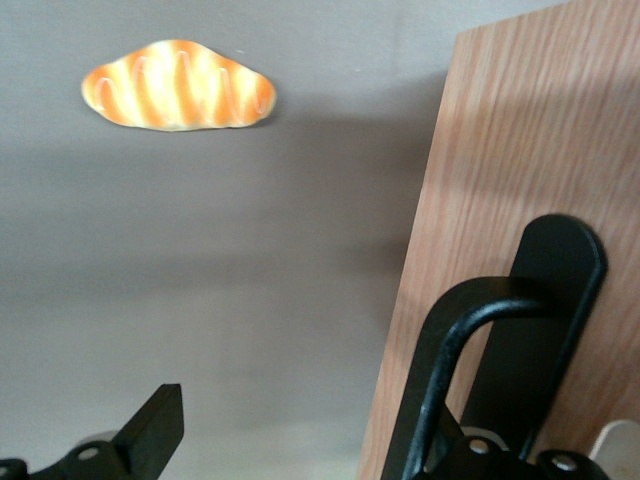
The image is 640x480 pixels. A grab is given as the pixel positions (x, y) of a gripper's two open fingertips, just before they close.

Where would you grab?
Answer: [[180, 25], [190, 142]]

